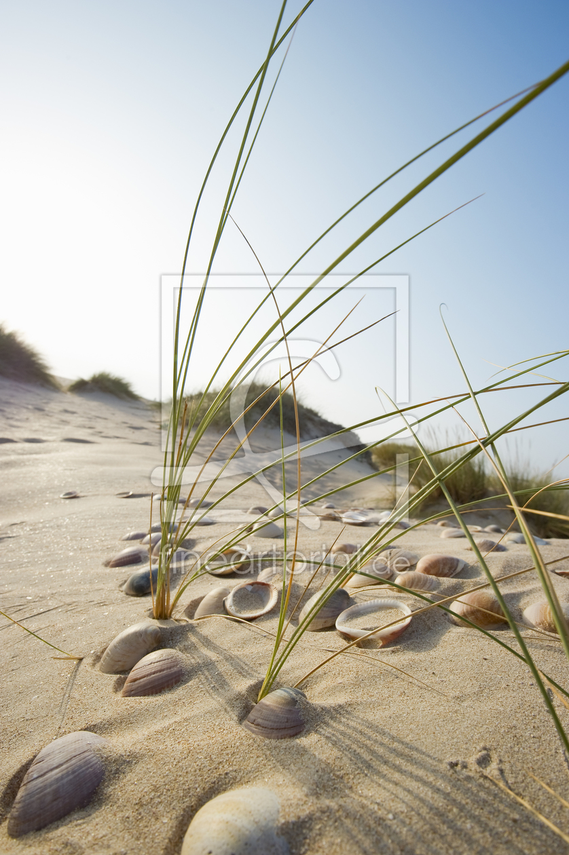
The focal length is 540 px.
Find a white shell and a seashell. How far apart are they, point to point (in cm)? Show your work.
White shell: at (371, 610), depth: about 35.2 cm
Seashell: at (58, 782), depth: about 21.0 cm
Offset across the image: about 14.6 cm
Depth offset = 35.2 - 21.0 = 14.2 cm
Distance = sqrt(offset across the image^2 + depth offset^2) = sqrt(14.6^2 + 14.2^2) = 20.4 cm
